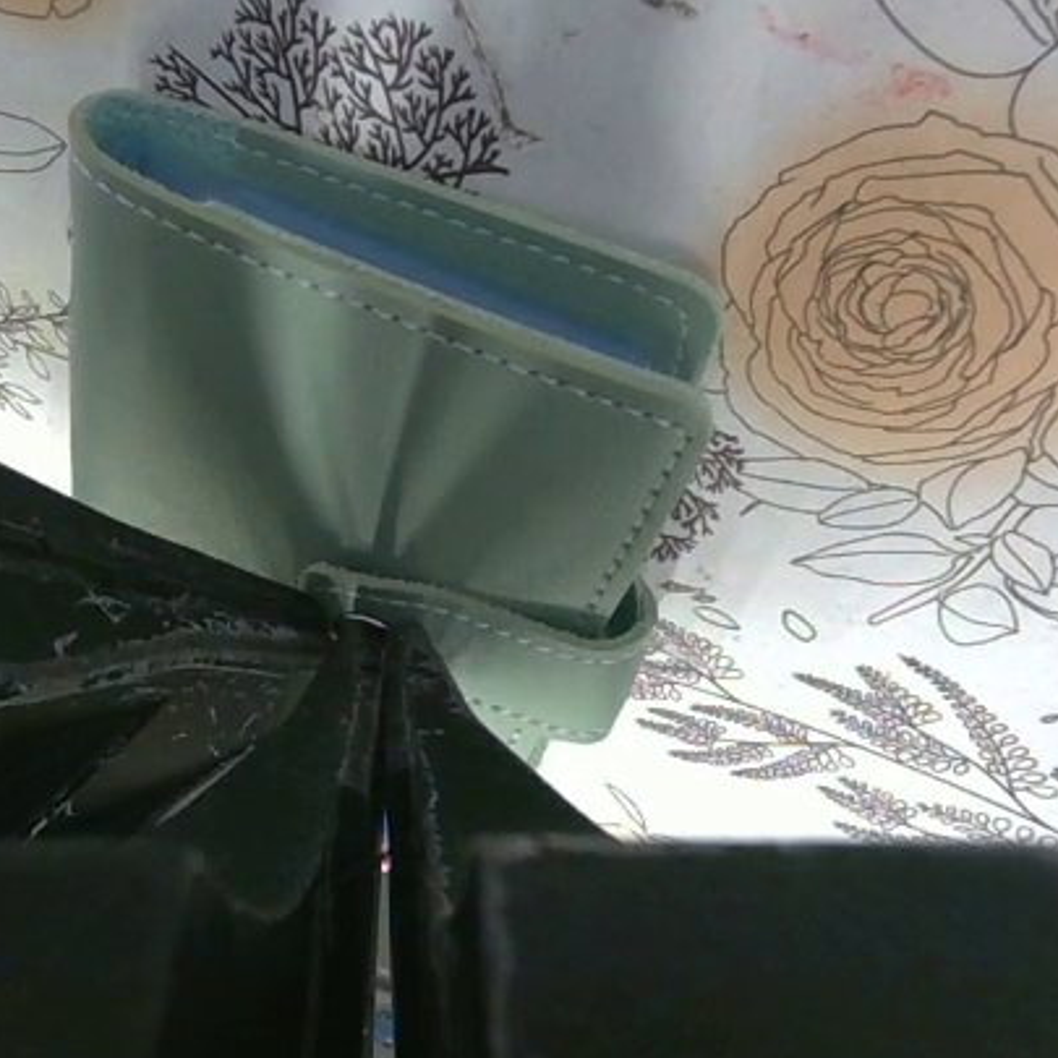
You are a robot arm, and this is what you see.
**Question:** Is the card holder at pixel <393, 411>'s width bigger than 0.03 meters? True or false?
**Answer:** true

